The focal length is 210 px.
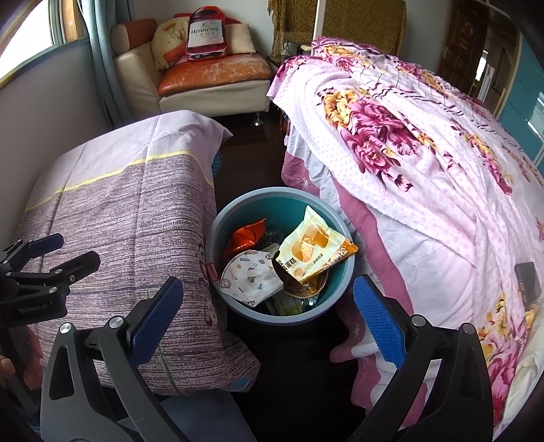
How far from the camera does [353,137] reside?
1.109 ft

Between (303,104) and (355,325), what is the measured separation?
22.72 inches

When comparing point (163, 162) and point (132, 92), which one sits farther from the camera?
point (132, 92)

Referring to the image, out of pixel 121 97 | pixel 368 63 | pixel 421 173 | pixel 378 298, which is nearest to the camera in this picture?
pixel 378 298

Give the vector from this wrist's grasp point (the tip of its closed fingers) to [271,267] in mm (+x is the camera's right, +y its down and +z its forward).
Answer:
(4, 42, 210)

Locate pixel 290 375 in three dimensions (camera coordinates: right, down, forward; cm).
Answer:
(6.7, 49.5, 52.9)

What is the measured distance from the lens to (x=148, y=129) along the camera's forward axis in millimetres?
424

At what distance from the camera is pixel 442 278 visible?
197mm

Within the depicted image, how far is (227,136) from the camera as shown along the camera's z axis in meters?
0.571

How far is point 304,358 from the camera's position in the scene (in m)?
0.559

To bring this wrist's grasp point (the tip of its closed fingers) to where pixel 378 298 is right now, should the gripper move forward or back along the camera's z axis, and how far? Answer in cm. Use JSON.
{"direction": "back", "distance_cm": 4.7}

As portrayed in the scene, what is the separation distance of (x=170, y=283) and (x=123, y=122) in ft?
4.165

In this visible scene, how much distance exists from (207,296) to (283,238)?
0.223 meters

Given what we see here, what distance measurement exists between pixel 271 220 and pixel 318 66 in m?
0.508

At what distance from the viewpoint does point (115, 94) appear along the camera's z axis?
745 millimetres

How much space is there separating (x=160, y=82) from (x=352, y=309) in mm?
1374

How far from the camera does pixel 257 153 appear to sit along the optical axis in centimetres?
119.1

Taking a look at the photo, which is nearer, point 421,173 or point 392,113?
point 421,173

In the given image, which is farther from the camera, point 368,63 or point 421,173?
point 368,63

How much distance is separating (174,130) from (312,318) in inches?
17.55

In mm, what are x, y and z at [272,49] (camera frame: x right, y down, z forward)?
(25, -1312, 1236)

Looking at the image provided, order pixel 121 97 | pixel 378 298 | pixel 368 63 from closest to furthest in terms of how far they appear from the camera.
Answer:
pixel 378 298
pixel 368 63
pixel 121 97

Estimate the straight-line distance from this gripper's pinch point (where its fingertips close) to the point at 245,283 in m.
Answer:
0.184

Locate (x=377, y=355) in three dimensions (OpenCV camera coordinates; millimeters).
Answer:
(202, 252, 290)

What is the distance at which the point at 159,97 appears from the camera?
35.79 inches

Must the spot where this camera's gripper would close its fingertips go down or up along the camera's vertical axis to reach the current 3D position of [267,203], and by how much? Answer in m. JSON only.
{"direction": "up", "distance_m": 0.066}

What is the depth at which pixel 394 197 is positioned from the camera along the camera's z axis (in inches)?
10.61
